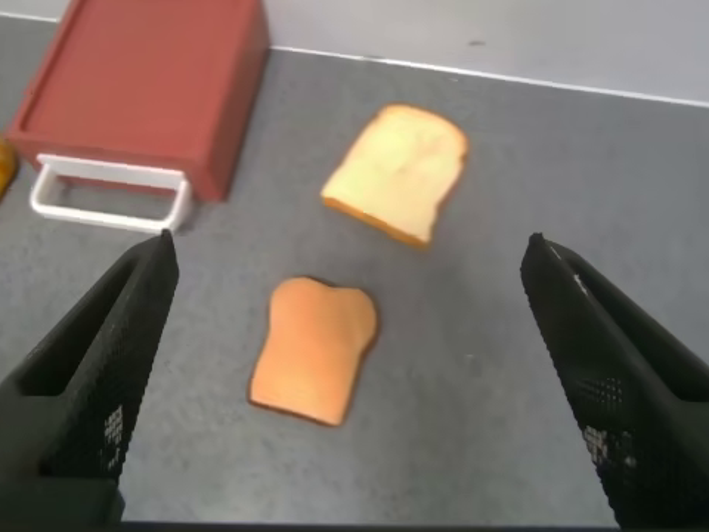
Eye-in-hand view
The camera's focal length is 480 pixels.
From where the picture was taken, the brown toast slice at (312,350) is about 396 millimetres away.
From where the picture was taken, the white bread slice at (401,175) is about 461 millimetres away.
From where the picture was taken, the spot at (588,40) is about 469 millimetres away.
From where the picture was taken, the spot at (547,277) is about 116 millimetres away.
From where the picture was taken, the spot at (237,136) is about 471 millimetres away.
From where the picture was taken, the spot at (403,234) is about 442 millimetres away.
